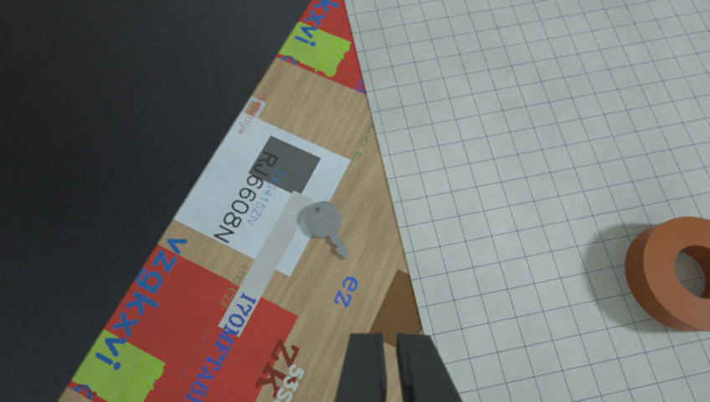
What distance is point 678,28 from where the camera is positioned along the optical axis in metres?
0.333

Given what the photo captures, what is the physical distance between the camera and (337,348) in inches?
10.39

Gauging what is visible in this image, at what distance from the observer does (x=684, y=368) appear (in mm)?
258

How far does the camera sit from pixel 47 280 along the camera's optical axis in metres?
0.904

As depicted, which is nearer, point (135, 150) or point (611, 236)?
point (611, 236)

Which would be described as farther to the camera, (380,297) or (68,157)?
(68,157)

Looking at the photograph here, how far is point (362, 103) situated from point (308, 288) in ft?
0.451

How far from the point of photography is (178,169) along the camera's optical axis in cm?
98.0

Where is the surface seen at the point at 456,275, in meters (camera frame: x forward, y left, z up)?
(0.276, -0.065, -0.047)

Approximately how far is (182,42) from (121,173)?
14.36 inches

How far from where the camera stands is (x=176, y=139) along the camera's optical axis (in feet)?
3.290

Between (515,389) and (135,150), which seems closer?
(515,389)

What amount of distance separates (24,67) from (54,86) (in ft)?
0.335

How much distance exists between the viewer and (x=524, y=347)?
26.2 centimetres

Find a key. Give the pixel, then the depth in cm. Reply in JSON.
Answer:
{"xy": [326, 224], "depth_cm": 28.5}

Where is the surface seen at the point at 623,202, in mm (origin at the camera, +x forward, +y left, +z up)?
(290, -180, -1)

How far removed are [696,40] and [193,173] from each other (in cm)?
89.9

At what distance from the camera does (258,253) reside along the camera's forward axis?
11.12 inches
